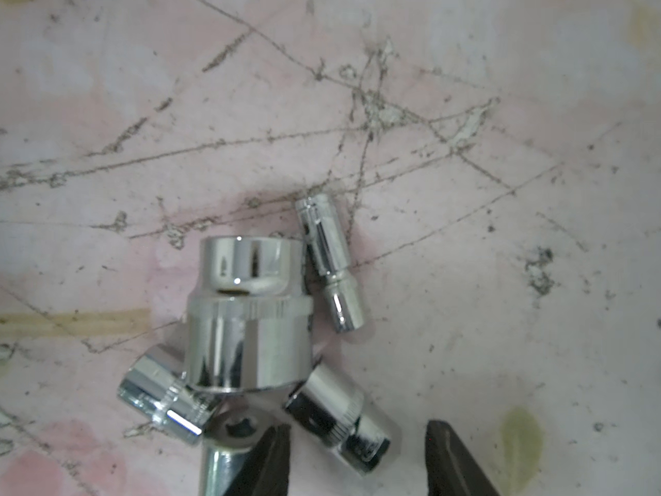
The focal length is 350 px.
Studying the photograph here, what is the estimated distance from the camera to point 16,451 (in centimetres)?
12.2

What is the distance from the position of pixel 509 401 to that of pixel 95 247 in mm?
136

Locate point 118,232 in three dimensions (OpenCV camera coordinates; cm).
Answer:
(-6.5, -0.5, 11.3)

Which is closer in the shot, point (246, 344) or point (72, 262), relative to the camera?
point (246, 344)

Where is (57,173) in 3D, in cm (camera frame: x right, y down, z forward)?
(-8.4, -2.2, 11.3)

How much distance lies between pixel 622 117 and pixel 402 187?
0.215 ft

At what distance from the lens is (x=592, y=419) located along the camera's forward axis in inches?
3.95

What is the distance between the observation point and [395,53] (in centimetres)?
9.9

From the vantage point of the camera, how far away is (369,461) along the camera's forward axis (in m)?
0.097

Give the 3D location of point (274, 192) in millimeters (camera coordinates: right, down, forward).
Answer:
(-16, -16, 106)

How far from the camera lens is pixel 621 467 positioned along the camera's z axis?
100mm

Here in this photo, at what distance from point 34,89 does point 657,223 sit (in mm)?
190

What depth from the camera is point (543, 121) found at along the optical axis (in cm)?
9.6

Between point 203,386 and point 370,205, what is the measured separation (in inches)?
2.44

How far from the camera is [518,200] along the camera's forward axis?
9.8 cm

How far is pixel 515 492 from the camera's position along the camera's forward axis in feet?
0.343

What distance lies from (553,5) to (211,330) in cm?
12.2

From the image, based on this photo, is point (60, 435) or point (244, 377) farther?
point (60, 435)

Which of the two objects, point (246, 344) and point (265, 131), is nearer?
point (246, 344)

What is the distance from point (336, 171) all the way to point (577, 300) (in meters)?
0.080

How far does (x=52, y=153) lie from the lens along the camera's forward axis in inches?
4.45
